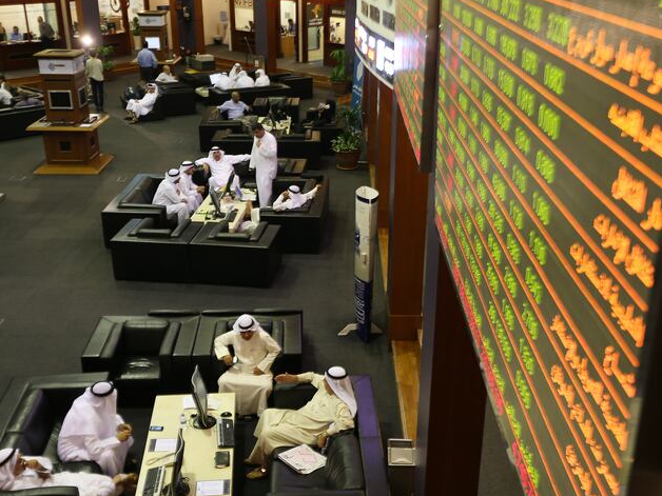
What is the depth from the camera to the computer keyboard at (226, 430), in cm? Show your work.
Edge pixels: (226, 417), (226, 448)
Physical span parallel to the image plane ≈ 26.5 cm
Apparent span = 448 - 417 = 31 px
Focal length ≈ 750 px
Distance = focal length * physical span / apparent span = 750 * 26.5 / 31 = 641.1 cm
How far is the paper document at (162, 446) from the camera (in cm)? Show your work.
Edge pixels: (148, 443), (177, 444)
Physical span parallel to the image plane ≈ 23.5 cm
Apparent span = sqrt((177 - 148)^2 + (444 - 443)^2) = 29 px
Distance = focal length * physical span / apparent span = 750 * 23.5 / 29 = 607.8 cm
